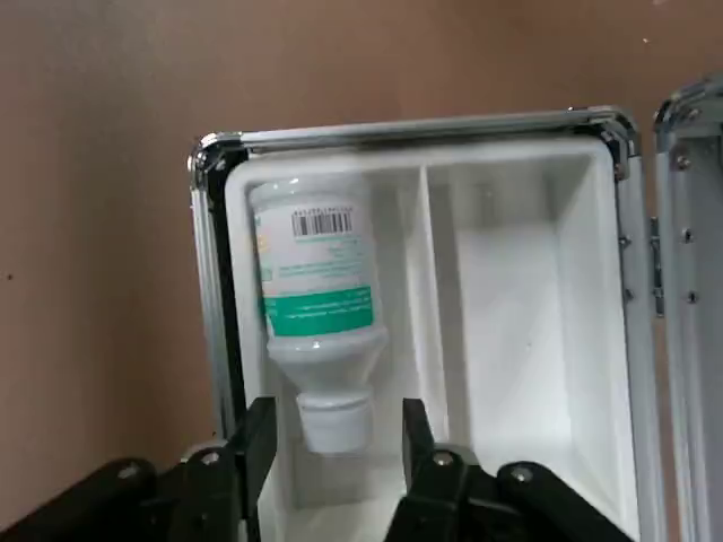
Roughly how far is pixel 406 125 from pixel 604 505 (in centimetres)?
16.6

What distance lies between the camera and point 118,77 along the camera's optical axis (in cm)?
26.2

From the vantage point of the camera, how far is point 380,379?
0.620 feet

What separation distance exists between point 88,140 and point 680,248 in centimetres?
30.7

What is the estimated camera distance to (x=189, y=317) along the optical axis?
0.268 m

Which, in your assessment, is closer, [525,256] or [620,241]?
[620,241]

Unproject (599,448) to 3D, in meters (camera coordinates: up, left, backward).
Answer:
(-0.069, -0.095, -0.175)

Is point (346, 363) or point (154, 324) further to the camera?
point (154, 324)

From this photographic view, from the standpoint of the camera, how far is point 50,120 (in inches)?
10.26

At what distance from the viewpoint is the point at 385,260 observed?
181 mm

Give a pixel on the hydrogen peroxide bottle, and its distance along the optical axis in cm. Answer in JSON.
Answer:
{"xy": [321, 271], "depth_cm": 15.0}

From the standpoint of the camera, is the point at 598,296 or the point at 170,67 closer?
the point at 598,296

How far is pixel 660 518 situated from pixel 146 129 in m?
0.317

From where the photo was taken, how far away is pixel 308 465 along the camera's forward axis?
7.44 inches

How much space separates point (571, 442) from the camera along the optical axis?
0.195 metres

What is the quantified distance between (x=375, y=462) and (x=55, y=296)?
0.217m

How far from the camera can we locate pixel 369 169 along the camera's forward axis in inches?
6.06

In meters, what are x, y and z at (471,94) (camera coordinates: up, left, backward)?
(0.114, -0.067, -0.272)
